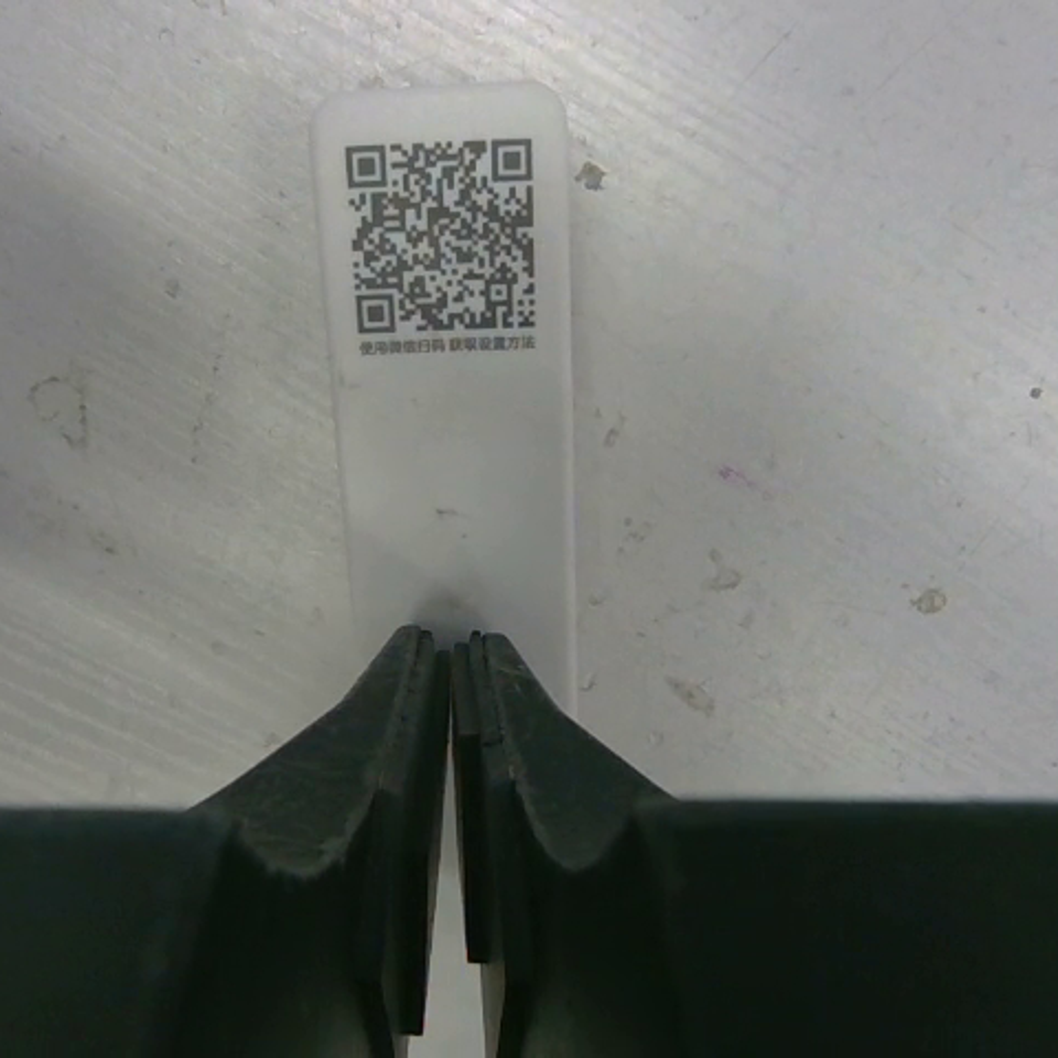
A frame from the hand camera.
Input: Can you tell whether the QR code at x=437, y=192 is broader than 4 centimeters? Answer yes or no.
Output: no
Input: What's the distance from my viewpoint to the QR code at x=437, y=192? Answer in centimetres. Round it.
Output: approximately 13 centimeters
